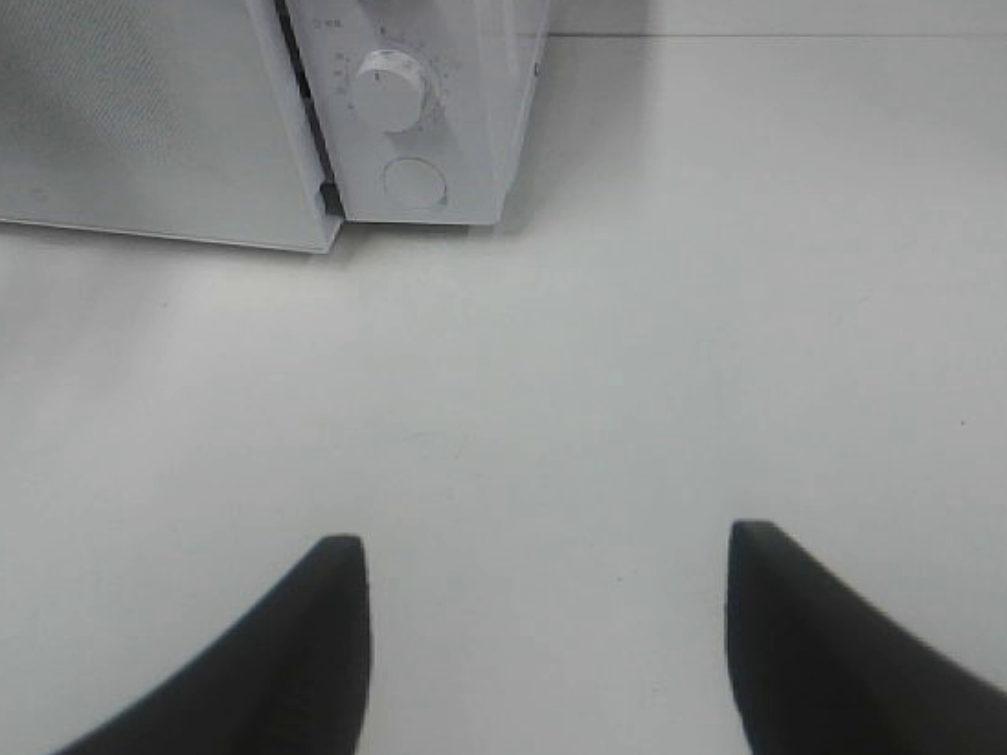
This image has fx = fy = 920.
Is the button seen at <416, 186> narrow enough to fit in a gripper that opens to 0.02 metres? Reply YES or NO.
NO
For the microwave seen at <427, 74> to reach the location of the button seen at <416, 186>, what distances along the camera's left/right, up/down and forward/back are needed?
left: 0.012 metres, then down: 0.045 metres, then forward: 0.052 metres
